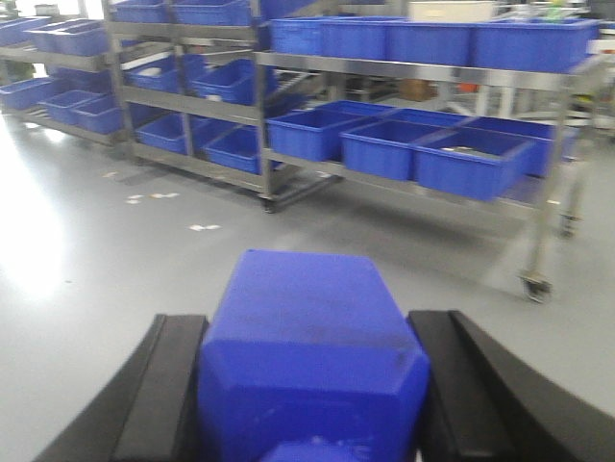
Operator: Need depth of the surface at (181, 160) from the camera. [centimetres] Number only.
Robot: 306.4
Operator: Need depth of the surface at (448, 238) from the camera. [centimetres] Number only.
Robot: 228.0
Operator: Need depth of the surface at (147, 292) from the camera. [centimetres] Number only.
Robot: 197.3
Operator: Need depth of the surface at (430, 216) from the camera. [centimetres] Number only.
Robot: 250.3
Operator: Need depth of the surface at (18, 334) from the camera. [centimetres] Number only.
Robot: 175.9
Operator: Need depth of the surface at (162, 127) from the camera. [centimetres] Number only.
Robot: 334.3
